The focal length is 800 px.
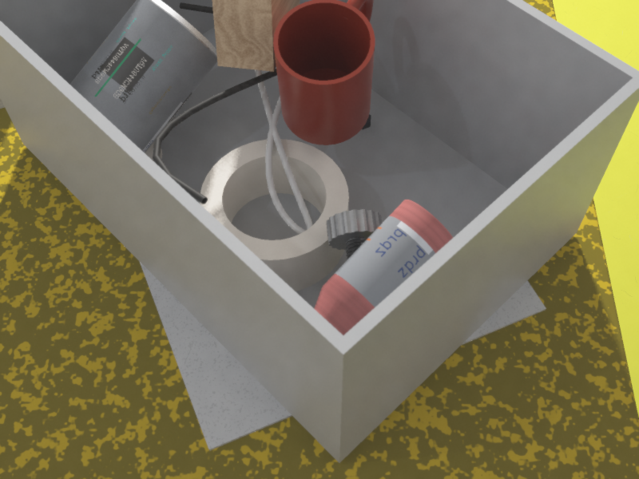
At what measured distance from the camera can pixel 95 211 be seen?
24.58 inches

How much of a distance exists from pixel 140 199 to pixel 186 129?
198 millimetres

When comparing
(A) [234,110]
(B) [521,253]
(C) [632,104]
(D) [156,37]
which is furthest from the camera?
(A) [234,110]

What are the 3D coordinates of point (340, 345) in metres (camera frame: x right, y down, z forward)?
(0.010, 0.051, 0.389)

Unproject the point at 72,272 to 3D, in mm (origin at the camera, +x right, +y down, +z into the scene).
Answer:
(-189, 25, 613)

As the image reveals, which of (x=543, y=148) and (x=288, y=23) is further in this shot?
(x=543, y=148)

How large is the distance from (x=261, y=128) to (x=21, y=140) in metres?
0.201

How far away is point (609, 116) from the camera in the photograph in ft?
1.545

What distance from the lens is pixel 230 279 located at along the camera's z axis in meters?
0.454

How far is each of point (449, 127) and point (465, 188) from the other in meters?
0.052

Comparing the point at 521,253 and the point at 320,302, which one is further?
the point at 521,253

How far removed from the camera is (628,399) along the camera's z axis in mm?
554

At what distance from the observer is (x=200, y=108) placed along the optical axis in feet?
1.888

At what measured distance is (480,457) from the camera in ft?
1.749

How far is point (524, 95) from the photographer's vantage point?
1.850 feet

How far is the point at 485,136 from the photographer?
626 millimetres

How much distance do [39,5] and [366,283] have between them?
0.329 metres
